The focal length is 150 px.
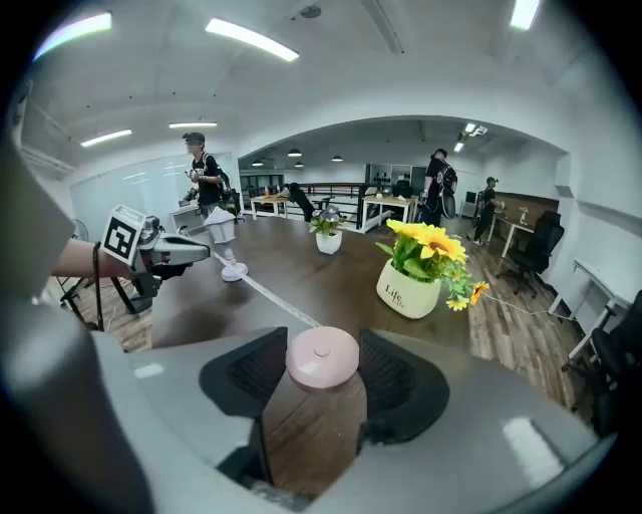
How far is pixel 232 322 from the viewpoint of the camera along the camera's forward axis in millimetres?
247

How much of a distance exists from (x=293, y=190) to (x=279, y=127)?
2.219 meters

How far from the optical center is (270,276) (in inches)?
15.44

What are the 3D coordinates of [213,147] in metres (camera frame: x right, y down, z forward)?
(-3.555, -3.456, 3.591)

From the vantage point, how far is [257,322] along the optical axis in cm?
25.2

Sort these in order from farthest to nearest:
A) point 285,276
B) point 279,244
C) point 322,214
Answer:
point 279,244 → point 322,214 → point 285,276

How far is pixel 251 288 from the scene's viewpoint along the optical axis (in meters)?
0.344

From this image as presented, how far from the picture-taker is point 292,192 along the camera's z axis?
232.8 centimetres

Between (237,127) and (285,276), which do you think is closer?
(285,276)

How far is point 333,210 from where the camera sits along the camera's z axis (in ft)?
1.581

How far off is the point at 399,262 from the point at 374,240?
1.237 ft

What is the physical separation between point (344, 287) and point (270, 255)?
299 millimetres

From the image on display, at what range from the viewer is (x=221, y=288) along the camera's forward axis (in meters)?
0.338

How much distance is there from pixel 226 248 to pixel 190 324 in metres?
0.200

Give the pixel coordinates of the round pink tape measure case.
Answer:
(322, 354)

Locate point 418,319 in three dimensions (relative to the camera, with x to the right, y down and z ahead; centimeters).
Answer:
(18.1, 12.5, 24.7)

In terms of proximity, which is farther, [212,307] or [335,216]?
[335,216]

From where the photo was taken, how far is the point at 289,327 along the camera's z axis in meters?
0.246
